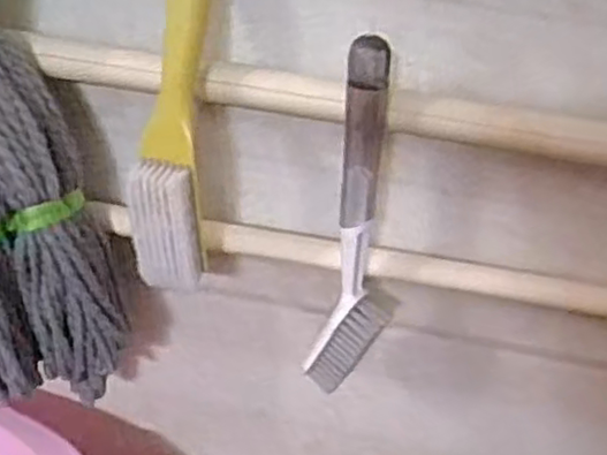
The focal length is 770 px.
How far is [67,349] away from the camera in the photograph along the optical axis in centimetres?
52.7

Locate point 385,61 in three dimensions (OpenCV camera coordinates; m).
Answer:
(0.044, -0.090, 0.413)

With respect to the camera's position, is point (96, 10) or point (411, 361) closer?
point (96, 10)

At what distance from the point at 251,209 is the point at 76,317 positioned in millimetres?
135

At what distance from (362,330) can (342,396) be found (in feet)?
0.537

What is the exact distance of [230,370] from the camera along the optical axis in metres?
0.646

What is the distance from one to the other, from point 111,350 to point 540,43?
0.341 m

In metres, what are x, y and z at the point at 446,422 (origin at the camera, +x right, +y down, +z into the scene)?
(0.116, 0.159, 0.623)

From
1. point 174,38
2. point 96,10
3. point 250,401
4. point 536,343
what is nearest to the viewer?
point 174,38

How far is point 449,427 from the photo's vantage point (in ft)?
2.057

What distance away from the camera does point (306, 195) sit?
525mm

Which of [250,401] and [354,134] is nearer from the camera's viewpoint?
[354,134]

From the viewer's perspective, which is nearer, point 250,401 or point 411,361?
point 411,361

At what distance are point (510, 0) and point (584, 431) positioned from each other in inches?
13.59

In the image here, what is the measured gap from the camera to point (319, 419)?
662 millimetres

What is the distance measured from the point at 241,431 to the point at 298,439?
51 millimetres

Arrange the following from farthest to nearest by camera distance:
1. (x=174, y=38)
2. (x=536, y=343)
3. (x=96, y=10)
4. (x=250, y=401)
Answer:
(x=250, y=401) > (x=536, y=343) > (x=96, y=10) > (x=174, y=38)

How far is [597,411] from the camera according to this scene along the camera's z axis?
577 millimetres

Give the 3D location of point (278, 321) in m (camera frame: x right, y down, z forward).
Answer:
(-0.020, 0.074, 0.610)

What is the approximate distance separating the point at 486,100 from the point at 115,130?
9.62 inches

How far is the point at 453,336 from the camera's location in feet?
1.843

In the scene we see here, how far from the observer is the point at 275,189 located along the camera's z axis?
0.529 metres

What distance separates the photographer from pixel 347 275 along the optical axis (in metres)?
0.486
